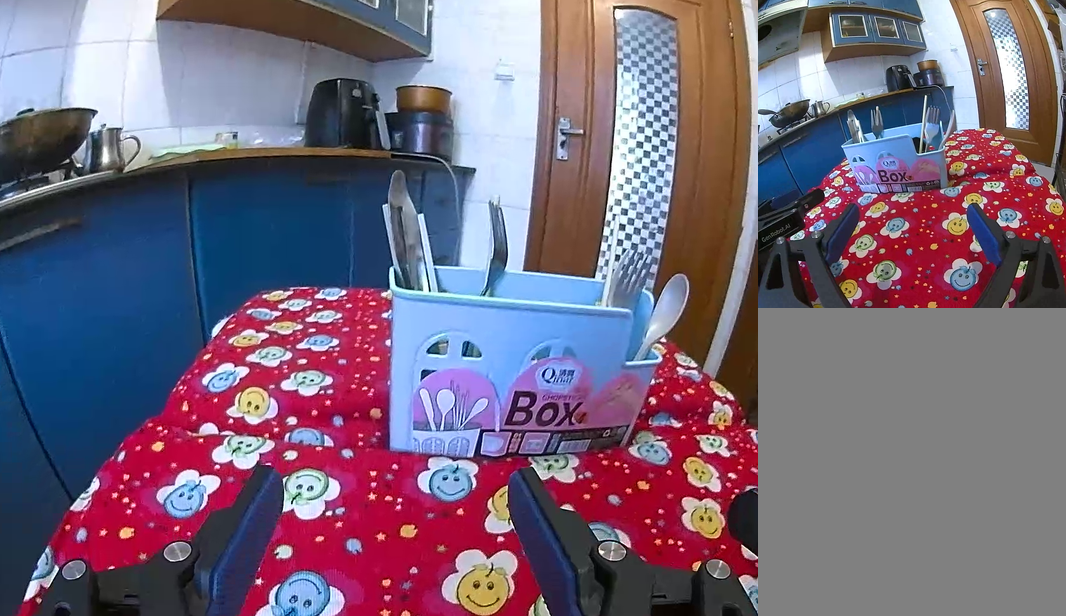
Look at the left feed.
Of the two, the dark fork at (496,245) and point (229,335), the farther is point (229,335).
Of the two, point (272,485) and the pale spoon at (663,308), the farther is the pale spoon at (663,308).
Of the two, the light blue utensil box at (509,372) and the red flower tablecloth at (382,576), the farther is the light blue utensil box.
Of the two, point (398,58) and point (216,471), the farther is point (398,58).
